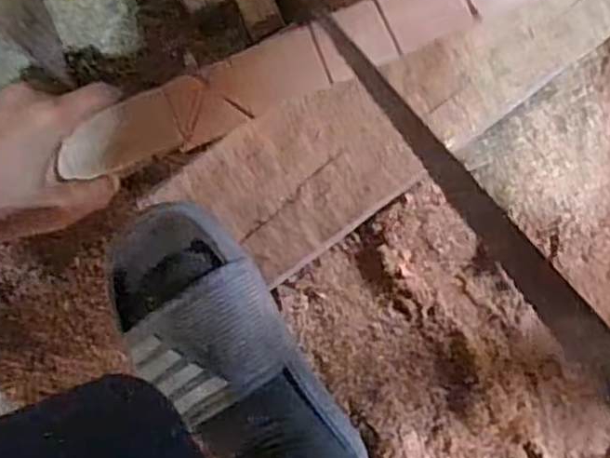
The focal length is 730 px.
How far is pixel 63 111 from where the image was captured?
0.409 metres

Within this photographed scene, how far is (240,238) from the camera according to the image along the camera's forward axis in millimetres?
537

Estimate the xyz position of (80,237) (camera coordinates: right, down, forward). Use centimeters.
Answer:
(-18.2, 0.7, 58.7)

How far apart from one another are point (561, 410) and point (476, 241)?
14.7 cm

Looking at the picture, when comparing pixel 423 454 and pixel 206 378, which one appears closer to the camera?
pixel 206 378

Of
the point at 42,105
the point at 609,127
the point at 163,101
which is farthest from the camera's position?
the point at 609,127

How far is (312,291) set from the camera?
58.3 centimetres

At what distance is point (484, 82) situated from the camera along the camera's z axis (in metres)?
0.550

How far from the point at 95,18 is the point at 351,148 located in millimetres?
252

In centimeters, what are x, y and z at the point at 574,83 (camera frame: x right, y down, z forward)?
(21.9, -11.9, 59.5)

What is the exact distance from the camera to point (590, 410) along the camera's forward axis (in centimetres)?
57.8

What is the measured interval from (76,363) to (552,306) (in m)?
0.390

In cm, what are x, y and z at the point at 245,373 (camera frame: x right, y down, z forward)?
(-3.9, 9.5, 47.8)

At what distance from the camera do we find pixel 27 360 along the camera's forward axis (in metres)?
0.582

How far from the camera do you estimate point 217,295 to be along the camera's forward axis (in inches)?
19.30

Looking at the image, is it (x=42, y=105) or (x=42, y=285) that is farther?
(x=42, y=285)

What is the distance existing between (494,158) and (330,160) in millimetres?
143

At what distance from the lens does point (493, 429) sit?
567 millimetres

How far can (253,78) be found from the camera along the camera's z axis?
549 mm

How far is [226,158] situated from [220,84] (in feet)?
0.184

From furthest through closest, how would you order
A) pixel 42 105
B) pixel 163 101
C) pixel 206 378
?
pixel 163 101 > pixel 206 378 > pixel 42 105

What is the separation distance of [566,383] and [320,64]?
0.316m
